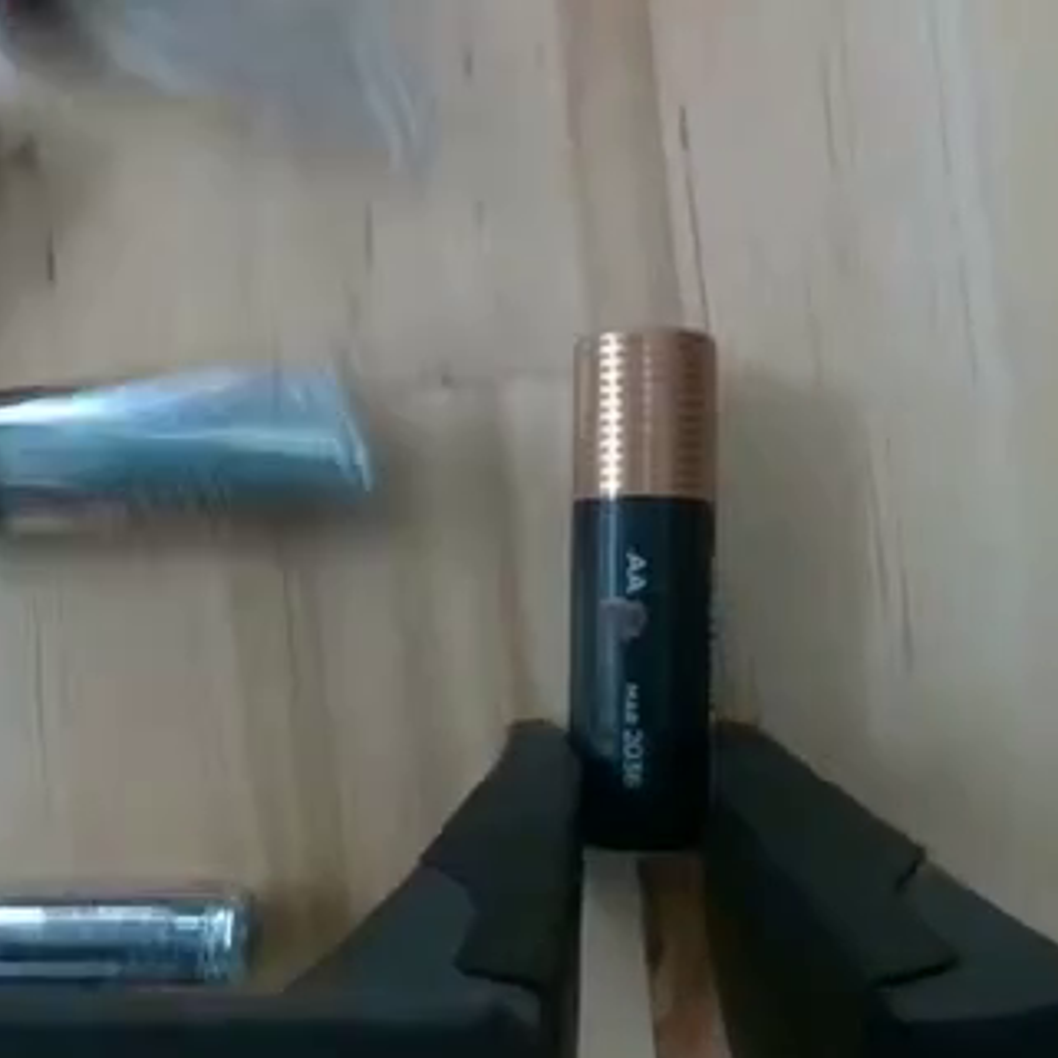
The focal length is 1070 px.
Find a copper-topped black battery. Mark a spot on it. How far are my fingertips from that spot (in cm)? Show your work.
Where the fingertips would meet: pixel (652, 779), depth: about 11.0 cm
Copper-topped black battery: pixel (647, 370), depth: about 9.6 cm
Forward = object depth - fingertip depth = 9.6 - 11.0 = -1.4 cm
Right of the fingertips: about -0.2 cm
Down from the fingertips: about -3.9 cm
Total distance = sqrt(forward^2 + right^2 + down^2) = sqrt((-1.4)^2 + (-0.2)^2 + (-3.9)^2) = 4.1 cm
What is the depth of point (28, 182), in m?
0.109
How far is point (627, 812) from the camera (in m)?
0.094
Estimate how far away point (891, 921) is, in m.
0.066
